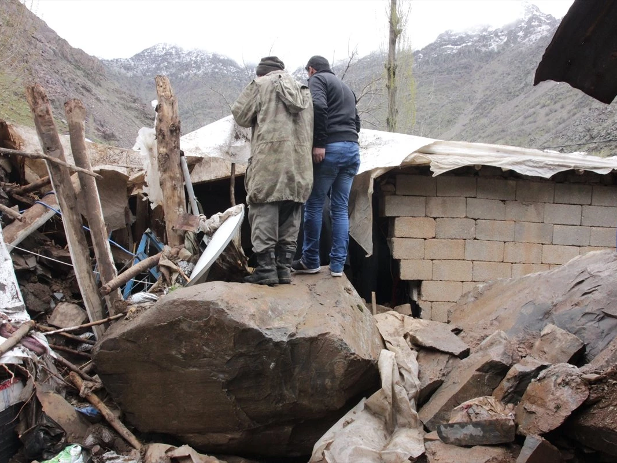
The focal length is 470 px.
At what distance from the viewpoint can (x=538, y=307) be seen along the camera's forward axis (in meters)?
4.32

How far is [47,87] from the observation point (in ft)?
93.9

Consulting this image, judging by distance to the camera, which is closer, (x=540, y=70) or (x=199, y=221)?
(x=540, y=70)

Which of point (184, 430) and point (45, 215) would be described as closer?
point (184, 430)

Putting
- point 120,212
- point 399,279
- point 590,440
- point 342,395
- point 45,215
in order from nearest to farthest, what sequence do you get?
point 590,440 → point 342,395 → point 45,215 → point 120,212 → point 399,279

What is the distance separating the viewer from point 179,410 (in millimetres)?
3373

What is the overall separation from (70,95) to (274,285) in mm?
31446

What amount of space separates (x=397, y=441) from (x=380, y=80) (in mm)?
13989

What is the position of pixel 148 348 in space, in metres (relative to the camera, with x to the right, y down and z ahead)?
(-1.08, 0.79, 3.18)

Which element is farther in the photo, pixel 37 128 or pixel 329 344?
pixel 37 128

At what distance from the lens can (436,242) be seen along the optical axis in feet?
21.5

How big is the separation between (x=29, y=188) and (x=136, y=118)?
112 feet

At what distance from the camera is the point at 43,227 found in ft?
16.9

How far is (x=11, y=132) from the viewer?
17.5 feet

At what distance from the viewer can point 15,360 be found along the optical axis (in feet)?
10.5

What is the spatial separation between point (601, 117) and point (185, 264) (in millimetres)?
21711

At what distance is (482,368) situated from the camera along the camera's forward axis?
3421 millimetres

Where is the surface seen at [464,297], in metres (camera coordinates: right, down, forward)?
(1.86, 0.79, 5.59)

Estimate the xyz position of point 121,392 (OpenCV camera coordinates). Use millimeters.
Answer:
(-1336, 1145, 3365)

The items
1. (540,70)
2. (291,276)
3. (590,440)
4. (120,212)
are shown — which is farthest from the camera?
(120,212)

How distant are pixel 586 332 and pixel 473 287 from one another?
2.20 meters

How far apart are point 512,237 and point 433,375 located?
3640mm

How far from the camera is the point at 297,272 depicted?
169 inches
